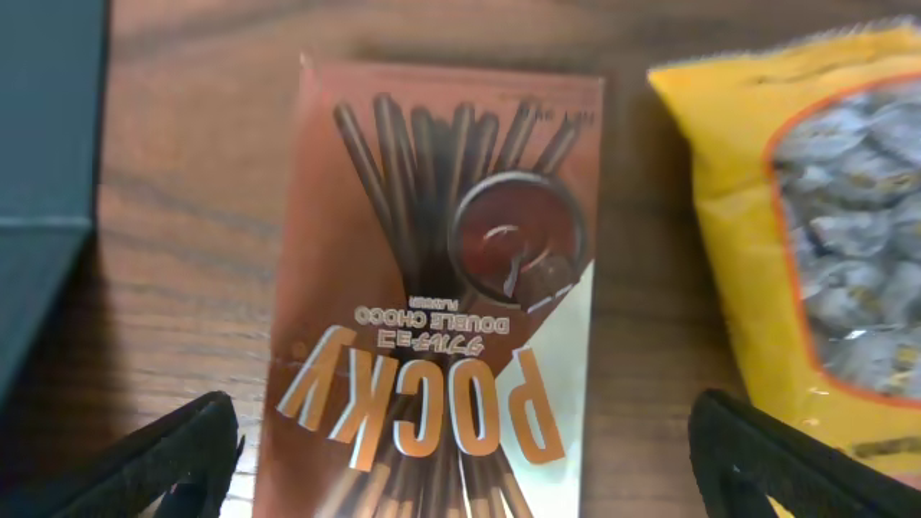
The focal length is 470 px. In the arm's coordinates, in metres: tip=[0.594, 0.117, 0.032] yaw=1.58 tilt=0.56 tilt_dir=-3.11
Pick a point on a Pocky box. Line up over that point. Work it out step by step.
Pocky box: pixel (448, 289)
Going straight down, the gripper lands at: (456, 418)
Offset right in the picture ≈ -0.002 m
Offset up in the picture ≈ 0.029 m
Picture right, in the arm's axes = (cos(yaw), sin(yaw)) = (cos(1.58), sin(1.58)) = (-0.009, 1.000)
Picture up, in the arm's axes = (-sin(yaw), cos(yaw)) = (-1.000, -0.009)
Move = offset right × picture right + offset up × picture up = -0.002 × (-0.009, 1.000) + 0.029 × (-1.000, -0.009) = (-0.029, -0.002) m
Target = tip + move = (0.594, 0.117) + (-0.029, -0.002) = (0.565, 0.115) m
Length of the move = √((-0.029)² + (-0.002)²) = 0.029 m
Already lined up (within 0.02 m)? 0.029 ≥ 0.02, so no
